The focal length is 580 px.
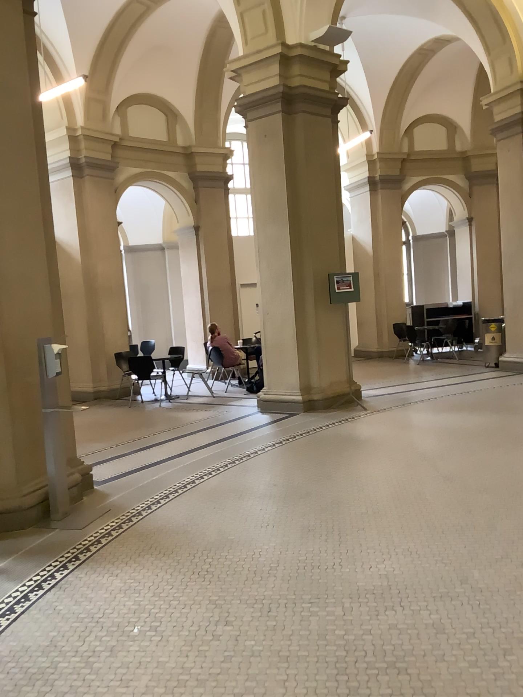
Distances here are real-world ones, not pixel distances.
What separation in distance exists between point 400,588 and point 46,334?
3088 mm

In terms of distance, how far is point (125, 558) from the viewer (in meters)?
3.48

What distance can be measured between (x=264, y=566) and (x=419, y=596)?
34.3 inches

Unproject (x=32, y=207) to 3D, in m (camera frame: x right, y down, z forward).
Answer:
(-1.74, -1.06, 4.39)

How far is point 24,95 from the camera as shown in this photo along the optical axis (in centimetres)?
440

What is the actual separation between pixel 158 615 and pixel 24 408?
210cm

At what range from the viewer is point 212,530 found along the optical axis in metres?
3.81

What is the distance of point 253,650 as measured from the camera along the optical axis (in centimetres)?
247

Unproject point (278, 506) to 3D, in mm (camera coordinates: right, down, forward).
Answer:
(110, 1150, 4168)

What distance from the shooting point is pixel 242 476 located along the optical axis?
4.94m

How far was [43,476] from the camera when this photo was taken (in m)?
4.28

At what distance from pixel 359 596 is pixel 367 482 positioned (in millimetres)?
1725

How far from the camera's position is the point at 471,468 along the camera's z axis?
4656 millimetres

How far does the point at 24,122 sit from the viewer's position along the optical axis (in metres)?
4.36

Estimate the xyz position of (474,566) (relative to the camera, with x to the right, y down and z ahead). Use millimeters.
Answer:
(1113, 1158, 3053)

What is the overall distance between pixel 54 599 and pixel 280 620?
4.04ft

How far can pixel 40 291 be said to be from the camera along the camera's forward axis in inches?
175
